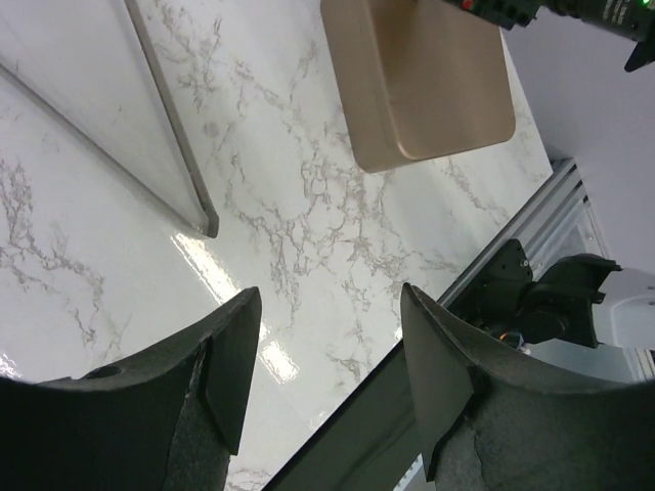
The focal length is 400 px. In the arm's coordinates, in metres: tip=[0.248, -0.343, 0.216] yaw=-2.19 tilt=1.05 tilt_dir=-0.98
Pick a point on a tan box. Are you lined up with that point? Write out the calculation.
Tan box: at (422, 72)
Where the gripper would land if it went straight down: (198, 286)
Offset right in the image ≈ 0.176 m
Offset up in the image ≈ 0.193 m
Image right, in the arm's axes = (cos(yaw), sin(yaw)) = (cos(-2.19), sin(-2.19)) = (-0.580, -0.814)
Image up, in the arm's axes = (-sin(yaw), cos(yaw)) = (0.814, -0.580)
Move = offset right × image right + offset up × image up = 0.176 × (-0.580, -0.814) + 0.193 × (0.814, -0.580) = (0.055, -0.255) m
Target = tip + move = (0.248, -0.343) + (0.055, -0.255) = (0.303, -0.598) m
Length of the move = √(0.055² + (-0.255)²) = 0.261 m
Lined up (within 0.02 m)? 0.261 ≥ 0.02, so no
